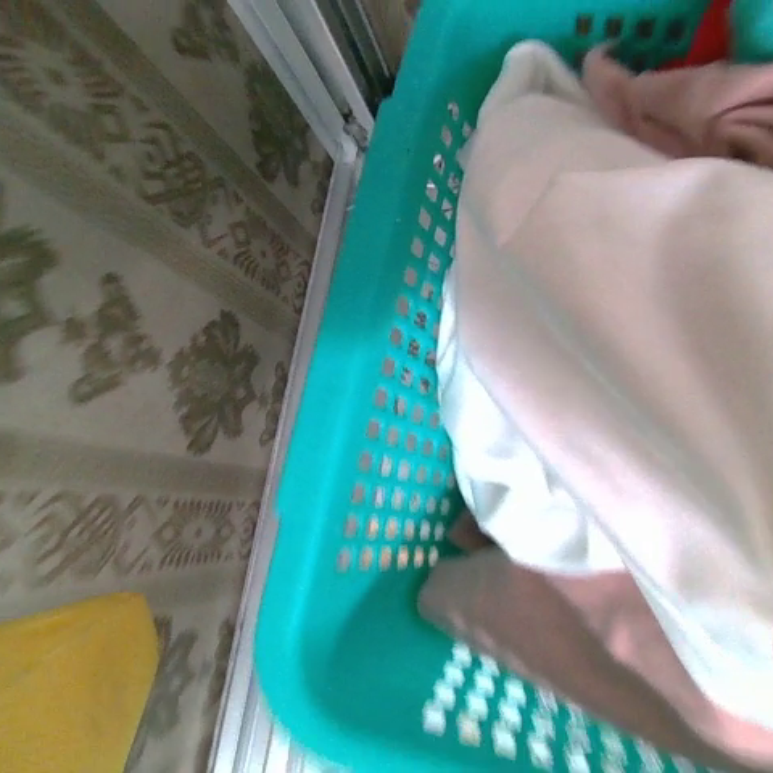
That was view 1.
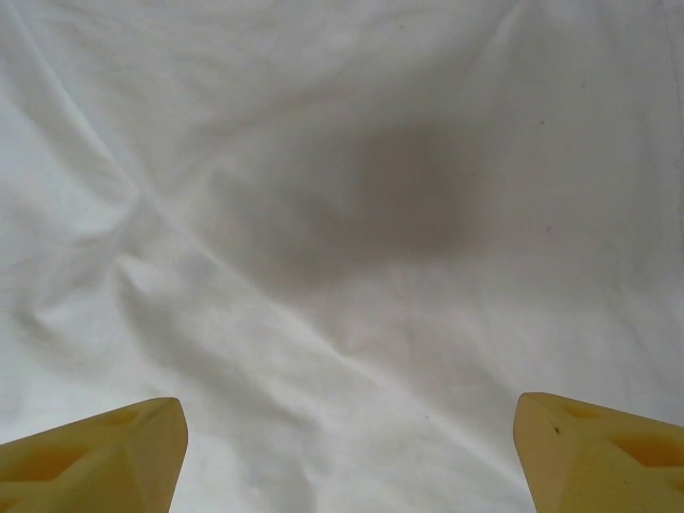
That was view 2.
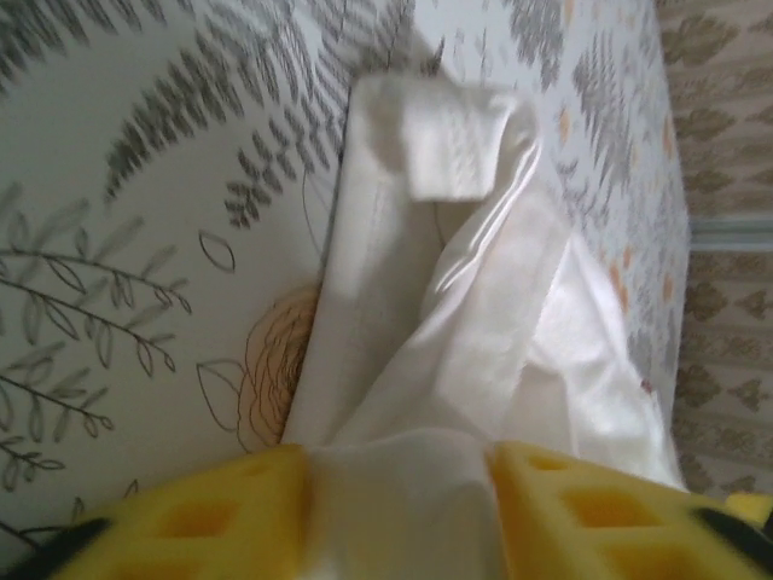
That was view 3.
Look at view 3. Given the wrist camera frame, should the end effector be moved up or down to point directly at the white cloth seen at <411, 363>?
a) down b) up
b
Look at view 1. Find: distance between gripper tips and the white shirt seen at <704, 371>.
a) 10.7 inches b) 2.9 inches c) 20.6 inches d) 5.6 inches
b
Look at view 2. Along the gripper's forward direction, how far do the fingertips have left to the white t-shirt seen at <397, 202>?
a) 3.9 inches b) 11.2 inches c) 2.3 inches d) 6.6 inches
a
